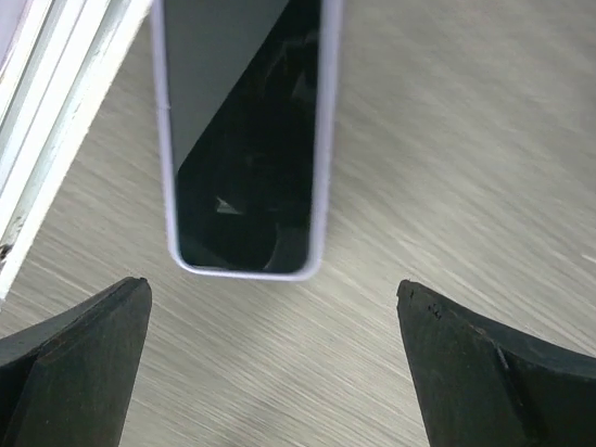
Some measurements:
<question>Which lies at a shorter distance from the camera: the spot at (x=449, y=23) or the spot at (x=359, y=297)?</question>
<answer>the spot at (x=449, y=23)</answer>
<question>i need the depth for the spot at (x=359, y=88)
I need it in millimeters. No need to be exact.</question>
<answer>195 mm</answer>
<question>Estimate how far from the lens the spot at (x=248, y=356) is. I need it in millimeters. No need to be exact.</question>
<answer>249 mm</answer>
